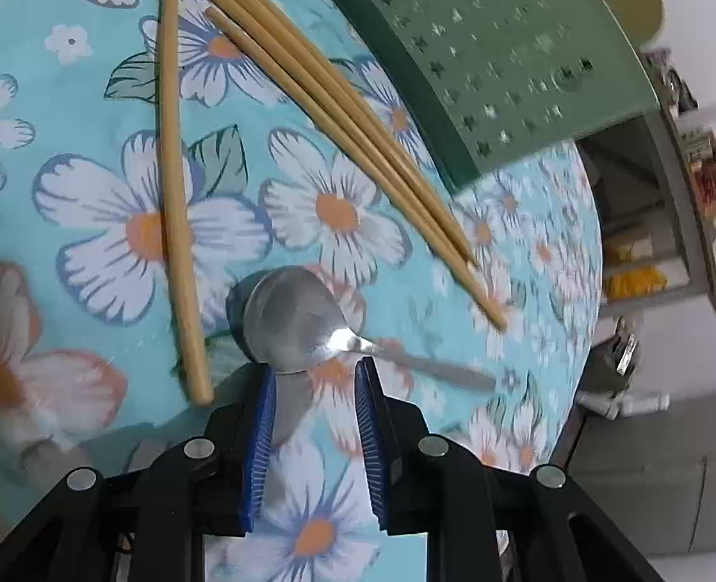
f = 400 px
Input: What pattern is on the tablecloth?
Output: Large flowers with leaves
Input: Distance of the surface at (202, 49) from camera < 5.4 centimeters? True or false?
Output: False
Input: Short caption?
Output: Gripper reaching toward a spoon
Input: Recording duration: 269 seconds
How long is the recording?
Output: The recording is 269 seconds long.
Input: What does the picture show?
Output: A black gripper with blue ridged pads is over a metal spoon on a floral-covered table, with wooden chopsticks and a green perforated container nearby.
